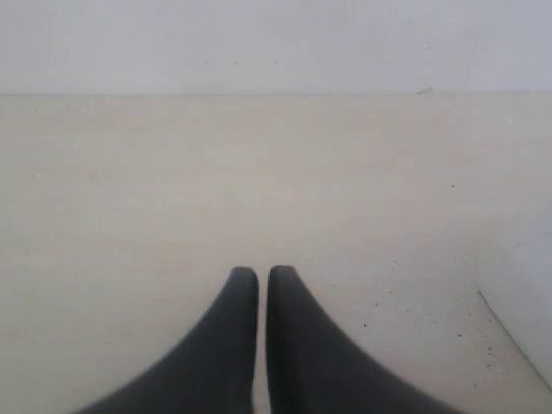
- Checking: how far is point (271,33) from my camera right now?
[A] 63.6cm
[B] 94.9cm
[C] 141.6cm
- [A]
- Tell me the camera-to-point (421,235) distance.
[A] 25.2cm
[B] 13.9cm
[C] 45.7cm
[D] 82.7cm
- [C]
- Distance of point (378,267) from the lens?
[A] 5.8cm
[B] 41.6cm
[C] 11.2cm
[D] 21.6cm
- [B]
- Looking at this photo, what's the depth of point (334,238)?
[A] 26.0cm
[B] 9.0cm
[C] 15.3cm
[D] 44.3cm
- [D]
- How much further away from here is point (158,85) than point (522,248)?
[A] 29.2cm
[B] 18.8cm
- [A]
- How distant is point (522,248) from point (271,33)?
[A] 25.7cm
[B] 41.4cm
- [B]
